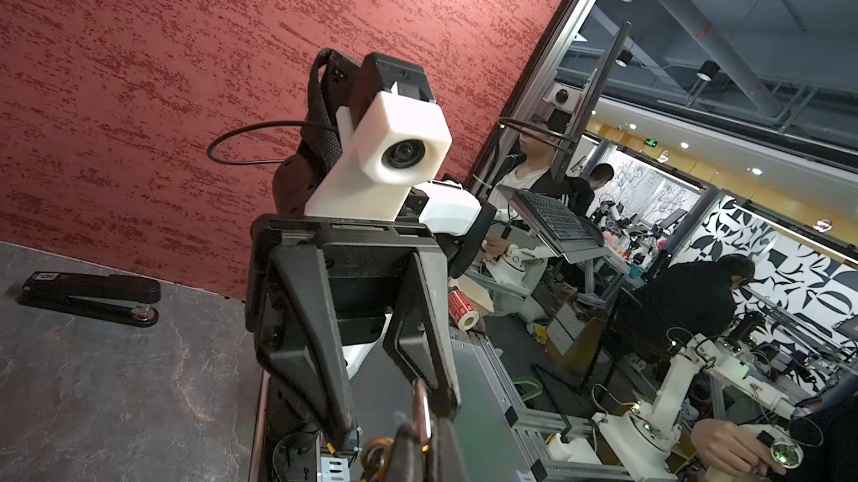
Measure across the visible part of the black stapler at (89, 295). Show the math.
True span ≈ 5.5 cm
Edge pixels: (86, 316), (94, 275)
Apparent span = √((94 − 86)² + (316 − 275)²) = 42 px
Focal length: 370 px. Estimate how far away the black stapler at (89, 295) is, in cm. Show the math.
Depth = focal length × true span ÷ apparent span = 370 × 5.5 ÷ 42 = 48.5 cm
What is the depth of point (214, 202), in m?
0.659
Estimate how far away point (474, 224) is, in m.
0.547
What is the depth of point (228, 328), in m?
0.620
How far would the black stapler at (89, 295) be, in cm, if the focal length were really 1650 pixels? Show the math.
Depth = focal length × true span ÷ apparent span = 1650 × 5.5 ÷ 42 = 216.1 cm
